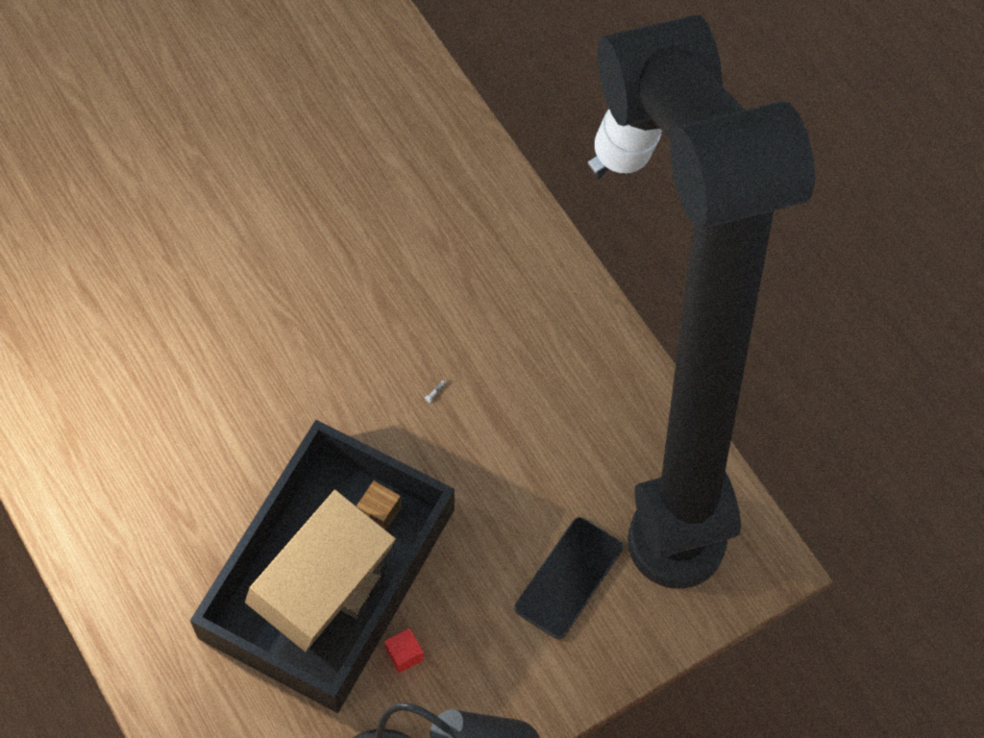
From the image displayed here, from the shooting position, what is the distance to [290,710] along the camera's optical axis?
6.944 feet

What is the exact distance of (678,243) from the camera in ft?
10.970

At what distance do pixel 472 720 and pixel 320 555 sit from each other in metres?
0.437

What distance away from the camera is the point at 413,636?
6.969 ft

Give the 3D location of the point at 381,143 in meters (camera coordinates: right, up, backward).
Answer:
(-0.158, 0.321, -2.474)

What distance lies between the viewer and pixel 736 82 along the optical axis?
138.19 inches

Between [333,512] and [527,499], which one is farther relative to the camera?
[527,499]

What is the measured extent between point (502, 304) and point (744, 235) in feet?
2.601

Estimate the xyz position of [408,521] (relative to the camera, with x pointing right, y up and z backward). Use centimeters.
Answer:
(-10.6, -19.5, -222.3)

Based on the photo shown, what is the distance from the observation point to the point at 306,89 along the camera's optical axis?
2.511m

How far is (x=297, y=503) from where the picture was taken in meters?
2.231

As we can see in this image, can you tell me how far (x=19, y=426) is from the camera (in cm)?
227.2

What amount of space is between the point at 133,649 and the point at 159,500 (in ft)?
0.649

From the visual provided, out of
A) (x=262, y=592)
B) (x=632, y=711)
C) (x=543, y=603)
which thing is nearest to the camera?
(x=262, y=592)

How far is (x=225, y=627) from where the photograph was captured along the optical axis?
215.7cm

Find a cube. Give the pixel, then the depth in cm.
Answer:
(404, 651), 211.6 cm

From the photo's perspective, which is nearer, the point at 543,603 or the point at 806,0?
the point at 543,603

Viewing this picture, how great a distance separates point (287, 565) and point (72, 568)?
0.317 meters
